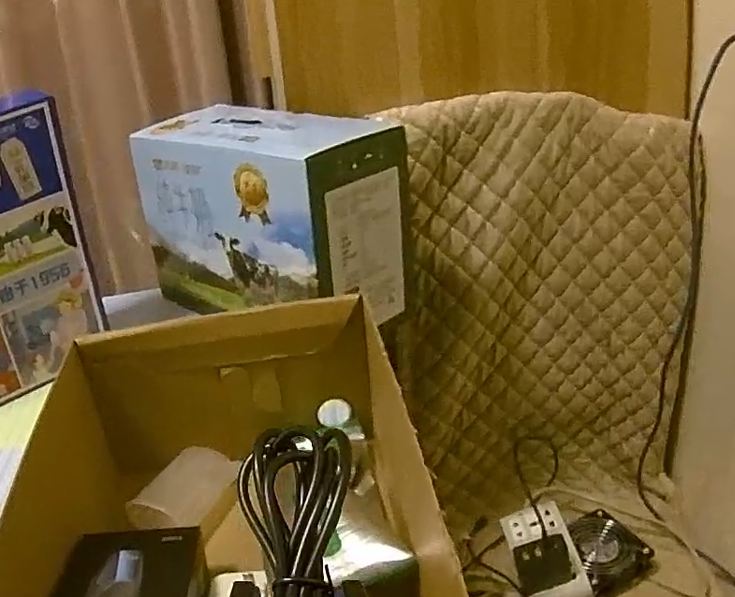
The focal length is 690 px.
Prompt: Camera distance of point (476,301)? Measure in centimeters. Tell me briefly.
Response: The depth is 79 cm.

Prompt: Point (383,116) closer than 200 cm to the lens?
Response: yes

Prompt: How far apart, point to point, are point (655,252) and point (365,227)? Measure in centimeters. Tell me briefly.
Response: That's roughly 41 cm.

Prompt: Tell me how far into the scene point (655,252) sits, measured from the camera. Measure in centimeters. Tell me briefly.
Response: The camera is 81 cm from point (655,252).

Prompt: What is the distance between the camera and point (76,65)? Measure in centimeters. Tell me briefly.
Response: That's 146 cm.

